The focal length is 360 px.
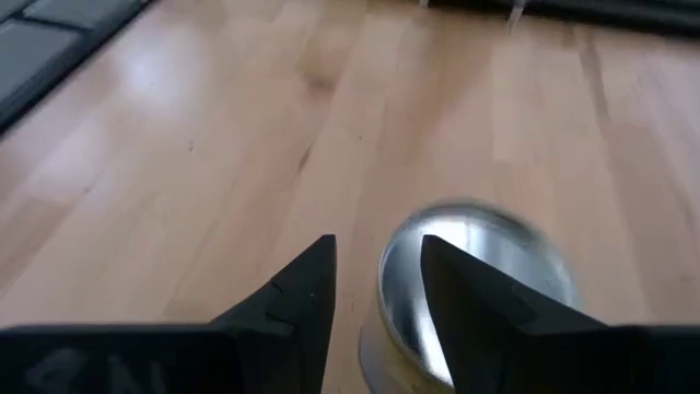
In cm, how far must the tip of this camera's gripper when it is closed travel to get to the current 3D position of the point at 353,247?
12.3

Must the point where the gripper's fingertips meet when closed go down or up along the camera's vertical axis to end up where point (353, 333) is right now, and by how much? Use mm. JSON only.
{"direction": "down", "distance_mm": 59}

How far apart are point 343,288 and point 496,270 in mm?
145

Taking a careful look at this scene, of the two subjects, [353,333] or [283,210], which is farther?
[283,210]

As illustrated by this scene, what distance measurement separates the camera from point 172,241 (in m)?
0.23

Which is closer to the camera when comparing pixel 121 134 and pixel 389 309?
pixel 389 309

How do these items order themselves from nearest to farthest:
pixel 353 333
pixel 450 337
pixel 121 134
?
pixel 450 337, pixel 353 333, pixel 121 134

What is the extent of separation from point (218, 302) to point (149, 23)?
328 mm

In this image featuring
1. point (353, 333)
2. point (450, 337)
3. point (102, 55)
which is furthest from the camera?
point (102, 55)

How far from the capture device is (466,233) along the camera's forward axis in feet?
0.46

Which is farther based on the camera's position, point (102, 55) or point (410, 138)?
point (102, 55)

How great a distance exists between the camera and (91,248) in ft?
0.73

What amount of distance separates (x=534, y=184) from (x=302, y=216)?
0.18 m

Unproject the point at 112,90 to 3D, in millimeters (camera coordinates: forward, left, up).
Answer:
(309, 209, 93)

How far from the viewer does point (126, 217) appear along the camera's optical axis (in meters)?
0.24

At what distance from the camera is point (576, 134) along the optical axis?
302 mm

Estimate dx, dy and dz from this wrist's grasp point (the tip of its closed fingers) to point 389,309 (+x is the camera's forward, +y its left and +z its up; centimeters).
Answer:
(1.4, -0.4, -2.1)

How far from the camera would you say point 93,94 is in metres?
0.30

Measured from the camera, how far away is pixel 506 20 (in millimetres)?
407

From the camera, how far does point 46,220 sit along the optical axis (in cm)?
23.2

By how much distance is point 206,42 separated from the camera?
0.36m

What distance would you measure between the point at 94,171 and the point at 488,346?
29.0 centimetres

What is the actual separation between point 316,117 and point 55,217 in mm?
198

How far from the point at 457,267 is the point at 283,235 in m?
0.17

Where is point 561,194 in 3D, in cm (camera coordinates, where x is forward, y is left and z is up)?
(26.4, -15.9, 0.2)

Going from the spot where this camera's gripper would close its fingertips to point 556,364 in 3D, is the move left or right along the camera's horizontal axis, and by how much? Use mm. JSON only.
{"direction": "right", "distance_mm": 18}

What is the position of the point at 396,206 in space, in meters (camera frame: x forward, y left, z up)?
(0.251, -0.033, -0.007)
